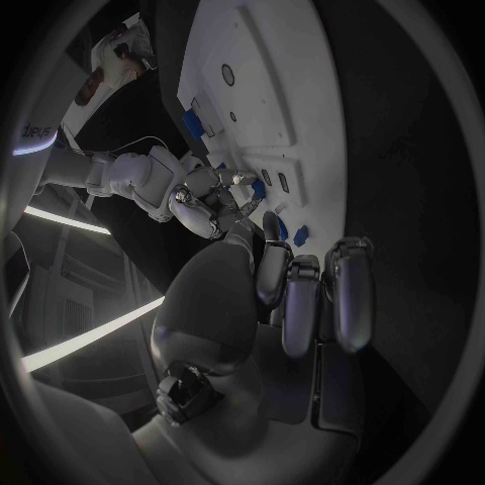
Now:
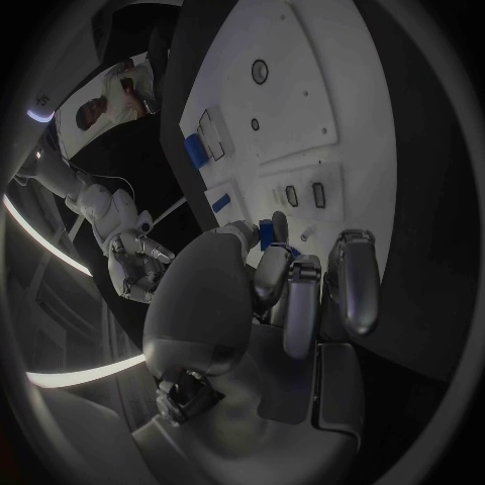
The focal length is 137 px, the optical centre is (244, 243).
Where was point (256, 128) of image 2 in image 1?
[234, 120]
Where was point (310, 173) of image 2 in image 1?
[276, 164]
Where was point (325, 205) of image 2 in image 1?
[289, 191]
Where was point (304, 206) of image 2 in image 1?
[275, 187]
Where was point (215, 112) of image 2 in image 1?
[203, 98]
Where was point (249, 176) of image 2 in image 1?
[237, 152]
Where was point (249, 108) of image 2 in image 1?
[226, 102]
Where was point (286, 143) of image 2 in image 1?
[256, 138]
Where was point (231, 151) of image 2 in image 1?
[222, 129]
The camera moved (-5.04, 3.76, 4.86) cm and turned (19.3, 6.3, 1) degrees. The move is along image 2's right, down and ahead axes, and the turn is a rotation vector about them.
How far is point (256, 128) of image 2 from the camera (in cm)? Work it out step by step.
In image 1: (234, 120)
Lens distortion: too large to triangulate
Estimated depth: about 14.8 cm
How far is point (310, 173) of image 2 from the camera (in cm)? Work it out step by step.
In image 1: (276, 164)
Lens distortion: too large to triangulate
Estimated depth: about 12.7 cm
